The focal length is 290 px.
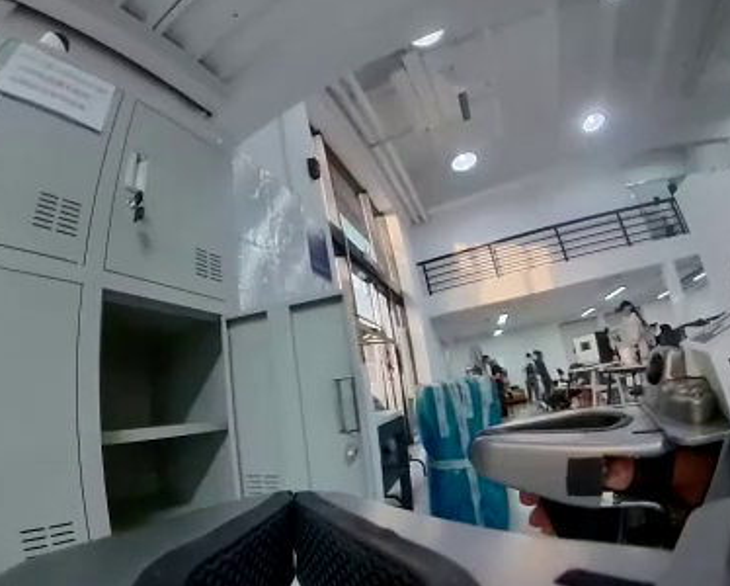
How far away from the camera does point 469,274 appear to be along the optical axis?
6.947m

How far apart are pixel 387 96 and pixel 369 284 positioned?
3200 millimetres

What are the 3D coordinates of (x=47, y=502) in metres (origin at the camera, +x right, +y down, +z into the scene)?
(-0.338, 0.221, 0.147)

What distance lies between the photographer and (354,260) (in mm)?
3855

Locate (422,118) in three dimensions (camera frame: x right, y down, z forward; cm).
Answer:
(114.2, -318.4, 530.3)

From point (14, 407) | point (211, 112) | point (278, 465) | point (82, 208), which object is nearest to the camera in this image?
point (14, 407)

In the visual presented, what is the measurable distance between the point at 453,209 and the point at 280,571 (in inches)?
317.29

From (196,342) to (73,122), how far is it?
0.518 meters

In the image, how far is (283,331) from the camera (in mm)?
501

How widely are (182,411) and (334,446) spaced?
1.394 feet

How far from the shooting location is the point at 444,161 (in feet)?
21.137

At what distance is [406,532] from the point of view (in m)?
0.066

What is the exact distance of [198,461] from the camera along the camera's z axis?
521mm

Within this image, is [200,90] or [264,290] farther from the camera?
[200,90]

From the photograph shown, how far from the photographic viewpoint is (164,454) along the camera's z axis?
1.879 feet

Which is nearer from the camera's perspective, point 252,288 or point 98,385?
point 98,385

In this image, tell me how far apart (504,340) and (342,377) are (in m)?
6.698

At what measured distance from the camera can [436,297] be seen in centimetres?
689.2

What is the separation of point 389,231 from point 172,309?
652.7 cm

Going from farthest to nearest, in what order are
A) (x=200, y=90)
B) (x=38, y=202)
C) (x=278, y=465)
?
(x=200, y=90), (x=278, y=465), (x=38, y=202)

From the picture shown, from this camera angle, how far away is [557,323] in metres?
6.197

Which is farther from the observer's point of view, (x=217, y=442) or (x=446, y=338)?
(x=446, y=338)

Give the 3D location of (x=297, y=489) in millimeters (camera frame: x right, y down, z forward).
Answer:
(-98, 322, 407)
